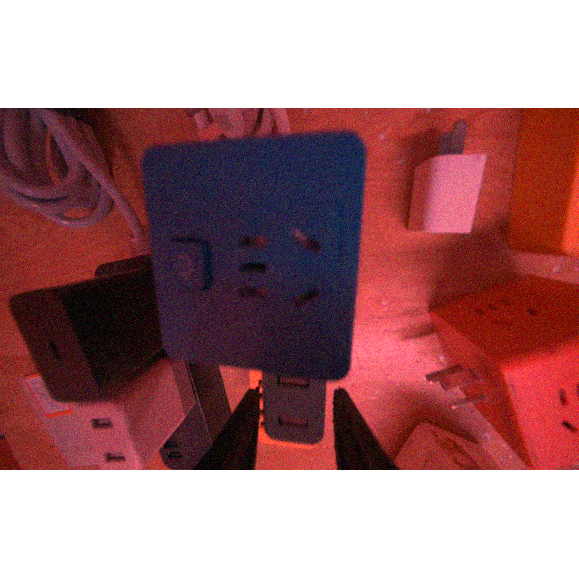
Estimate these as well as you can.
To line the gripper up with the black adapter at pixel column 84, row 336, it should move 0.08m to the left and 0.03m up.
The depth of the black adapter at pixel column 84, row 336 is 0.08m.
